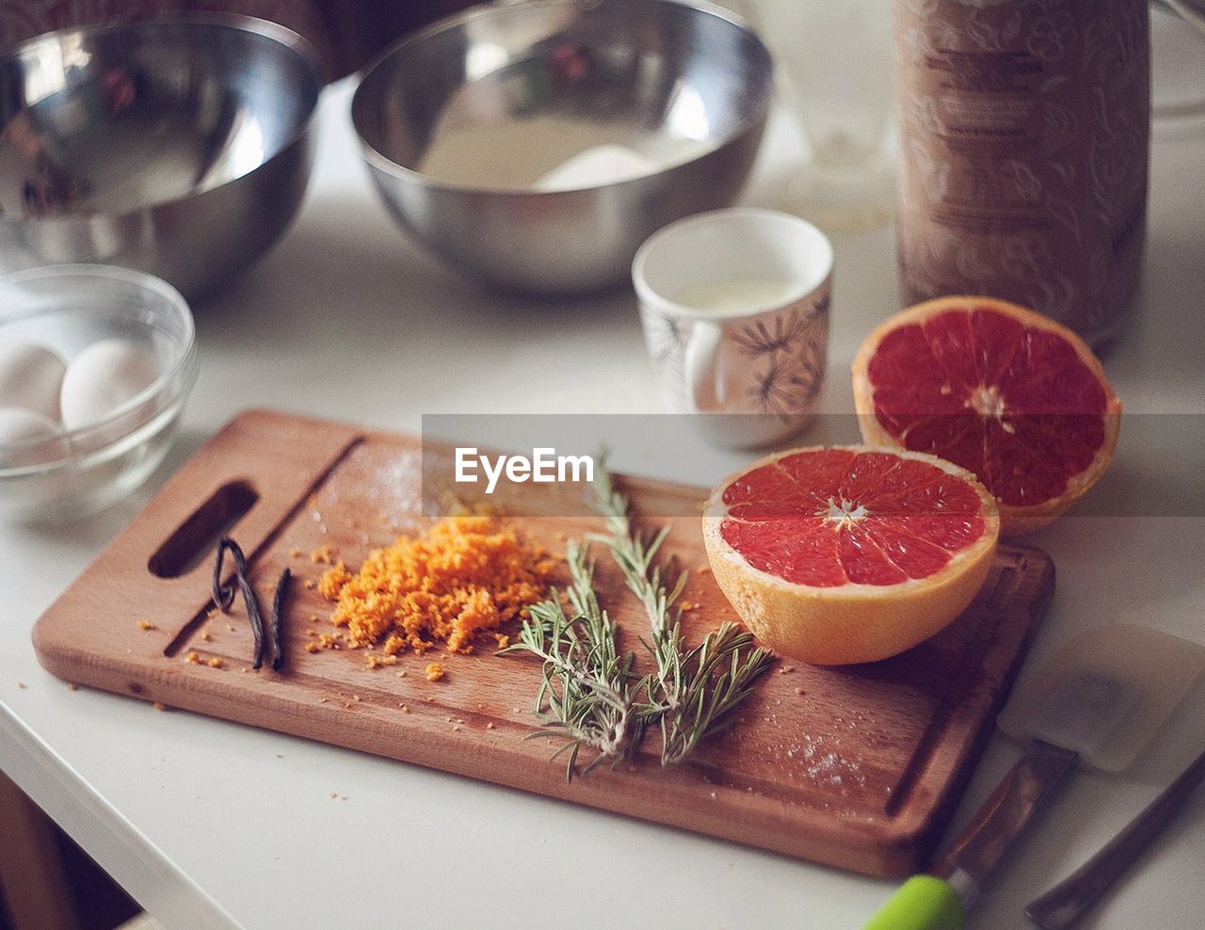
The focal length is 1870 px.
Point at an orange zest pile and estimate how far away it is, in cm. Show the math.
Location: (439, 586)
Opposite edges: (332, 614), (552, 560)
Size in the image = sqrt((552 - 332)**2 + (614 - 560)**2) = 227 px
Actual size ~ 8.9 cm
Depth = focal length * actual size / size in the image = 1870 * 8.9 / 227 = 73.3 cm
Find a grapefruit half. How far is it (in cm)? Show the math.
Location: (850, 550)
Opposite edges: (708, 556), (994, 542)
Size in the image = sqrt((994 - 708)**2 + (556 - 542)**2) = 286 px
Actual size ~ 10.3 cm
Depth = focal length * actual size / size in the image = 1870 * 10.3 / 286 = 67.3 cm
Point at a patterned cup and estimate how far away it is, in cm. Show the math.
Location: (738, 319)
Opposite edges: (718, 211), (760, 444)
Size in the image = sqrt((760 - 718)**2 + (444 - 211)**2) = 237 px
Actual size ~ 10.2 cm
Depth = focal length * actual size / size in the image = 1870 * 10.2 / 237 = 80.5 cm
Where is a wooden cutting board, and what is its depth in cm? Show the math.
Location: (474, 722)
Opposite edges: (99, 563), (973, 750)
Size in the image = sqrt((973 - 99)**2 + (750 - 563)**2) = 894 px
Actual size ~ 33.4 cm
Depth = focal length * actual size / size in the image = 1870 * 33.4 / 894 = 69.9 cm
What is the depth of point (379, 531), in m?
0.784
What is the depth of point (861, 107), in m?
0.946
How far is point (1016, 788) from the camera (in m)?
0.634
